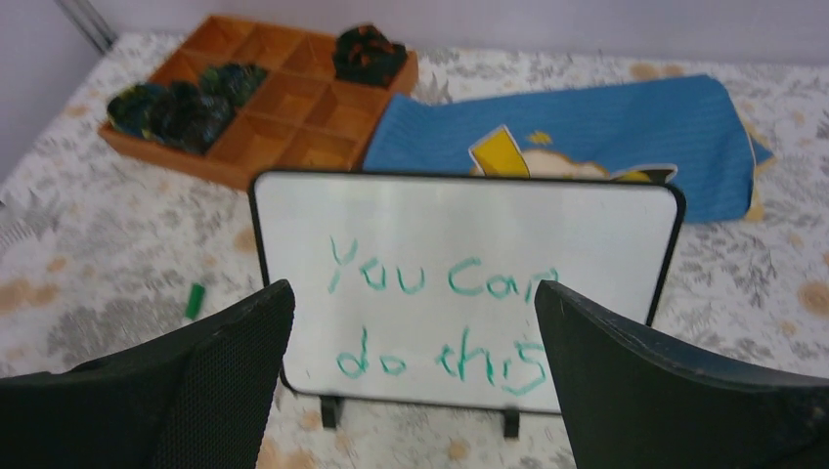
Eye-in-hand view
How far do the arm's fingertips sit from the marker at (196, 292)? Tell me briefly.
I estimate 15.6 in.
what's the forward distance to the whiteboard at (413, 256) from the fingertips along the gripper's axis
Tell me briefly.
4.2 in forward.
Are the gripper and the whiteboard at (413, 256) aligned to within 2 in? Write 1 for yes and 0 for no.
0
